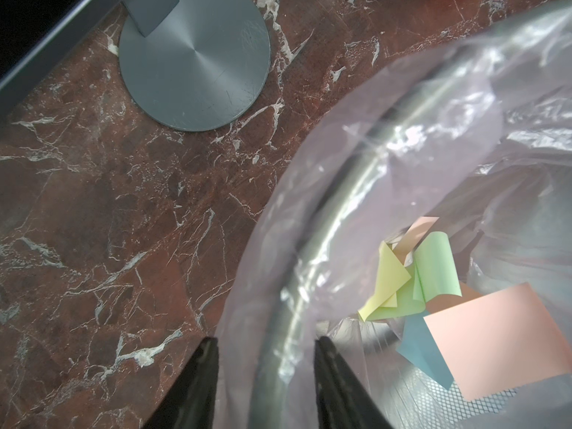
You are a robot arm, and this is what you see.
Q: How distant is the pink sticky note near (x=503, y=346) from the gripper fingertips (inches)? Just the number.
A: 7.3
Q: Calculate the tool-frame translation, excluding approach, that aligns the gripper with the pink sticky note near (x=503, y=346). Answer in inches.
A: right by 6.5 and down by 2.7
